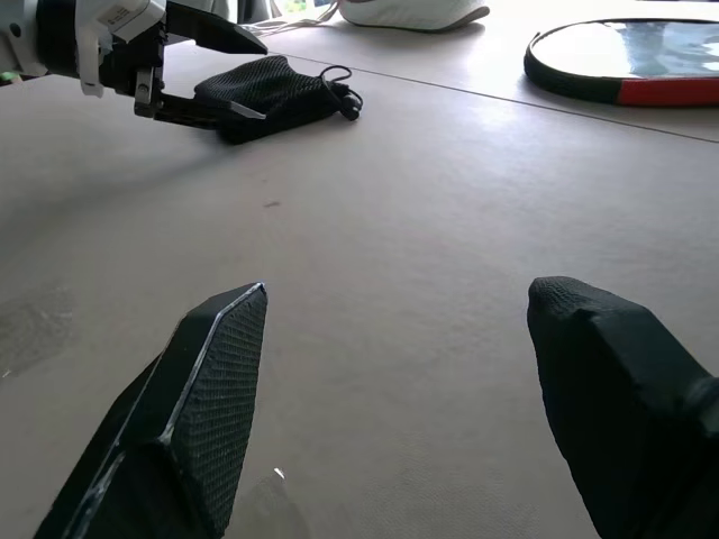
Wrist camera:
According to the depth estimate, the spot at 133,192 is 29.0 cm from the camera.
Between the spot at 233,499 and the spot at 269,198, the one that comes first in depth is the spot at 233,499.
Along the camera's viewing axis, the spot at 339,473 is 13.6 cm out.
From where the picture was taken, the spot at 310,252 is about 22.4 cm away.
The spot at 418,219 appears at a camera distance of 23.9 cm.
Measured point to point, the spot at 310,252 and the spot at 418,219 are 6.1 cm apart.
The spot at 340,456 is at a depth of 14.0 cm.
